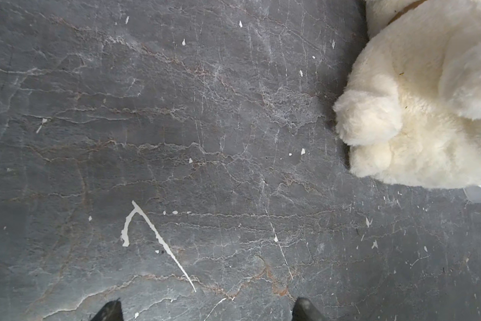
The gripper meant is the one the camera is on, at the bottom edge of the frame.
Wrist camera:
**camera to the pale hooked scratch seen at (138, 210) distance pls
Round it.**
I'd say 16 centimeters.

**Where is the pale hooked scratch seen at (138, 210) left-right relative to the gripper fingers, and how far? Round it.**
Just about 4 centimeters to the left.

